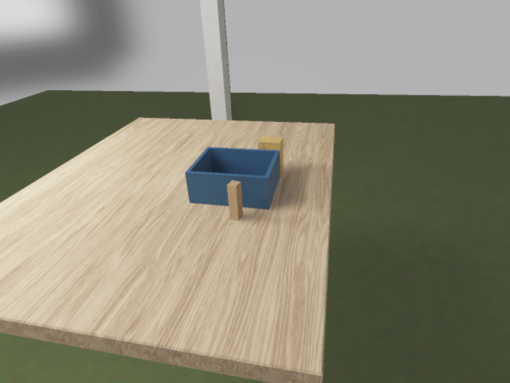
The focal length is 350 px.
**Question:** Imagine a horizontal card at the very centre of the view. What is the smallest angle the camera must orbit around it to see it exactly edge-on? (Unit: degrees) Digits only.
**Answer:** 29

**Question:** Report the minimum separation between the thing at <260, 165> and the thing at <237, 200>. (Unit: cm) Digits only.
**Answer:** 2.3

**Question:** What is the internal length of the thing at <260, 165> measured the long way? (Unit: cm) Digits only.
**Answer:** 13.2

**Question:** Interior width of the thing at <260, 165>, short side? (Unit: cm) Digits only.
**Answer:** 10.4

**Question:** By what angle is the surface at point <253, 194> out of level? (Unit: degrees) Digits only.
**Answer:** 90

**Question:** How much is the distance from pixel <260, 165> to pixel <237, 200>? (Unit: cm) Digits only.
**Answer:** 15.4

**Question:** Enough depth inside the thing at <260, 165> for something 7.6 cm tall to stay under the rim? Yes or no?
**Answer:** no

